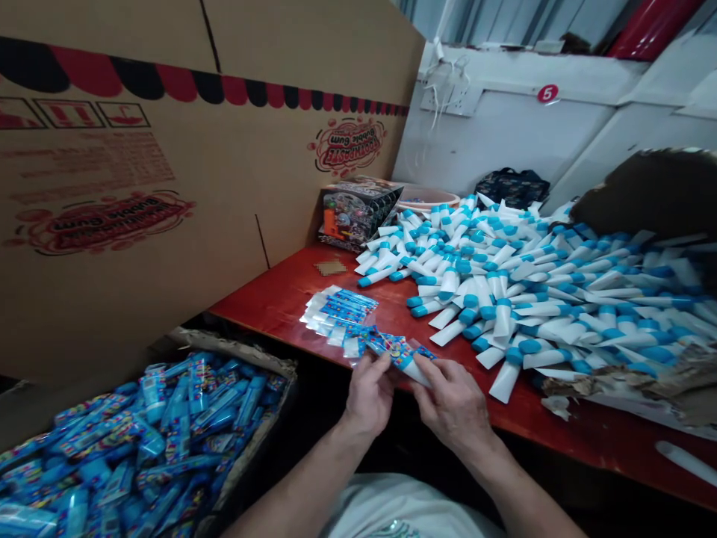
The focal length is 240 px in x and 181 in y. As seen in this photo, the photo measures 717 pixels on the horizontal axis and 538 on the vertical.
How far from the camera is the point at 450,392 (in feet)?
0.83

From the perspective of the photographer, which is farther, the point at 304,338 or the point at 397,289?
the point at 397,289

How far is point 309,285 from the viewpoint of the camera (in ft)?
1.81

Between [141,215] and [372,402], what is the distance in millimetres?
398

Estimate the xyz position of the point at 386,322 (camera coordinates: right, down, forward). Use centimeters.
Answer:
(6.0, 14.8, 48.8)

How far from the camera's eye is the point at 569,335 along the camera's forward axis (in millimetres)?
388

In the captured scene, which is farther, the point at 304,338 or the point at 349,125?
the point at 349,125

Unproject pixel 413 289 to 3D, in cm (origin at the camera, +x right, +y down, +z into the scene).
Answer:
(13.4, 6.7, 55.7)

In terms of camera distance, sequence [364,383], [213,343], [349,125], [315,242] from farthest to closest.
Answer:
1. [315,242]
2. [349,125]
3. [213,343]
4. [364,383]

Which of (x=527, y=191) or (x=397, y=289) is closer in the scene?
(x=397, y=289)

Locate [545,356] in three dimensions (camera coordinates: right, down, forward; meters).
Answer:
(0.315, 0.195, 0.363)

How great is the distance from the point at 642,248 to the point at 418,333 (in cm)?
63.9

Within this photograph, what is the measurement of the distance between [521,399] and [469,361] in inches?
4.04

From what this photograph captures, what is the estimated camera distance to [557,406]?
0.35 metres

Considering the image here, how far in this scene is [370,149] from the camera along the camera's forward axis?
0.71m

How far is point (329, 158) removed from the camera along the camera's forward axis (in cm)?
56.1

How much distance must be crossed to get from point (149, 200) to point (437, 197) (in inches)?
34.67

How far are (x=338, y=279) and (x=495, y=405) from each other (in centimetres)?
43.2

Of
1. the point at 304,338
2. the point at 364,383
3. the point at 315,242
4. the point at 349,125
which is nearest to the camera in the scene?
the point at 364,383

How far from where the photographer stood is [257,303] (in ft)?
1.67

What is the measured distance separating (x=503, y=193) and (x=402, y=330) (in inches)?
27.54

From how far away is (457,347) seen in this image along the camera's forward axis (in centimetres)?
43.4

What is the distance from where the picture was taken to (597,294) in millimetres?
471
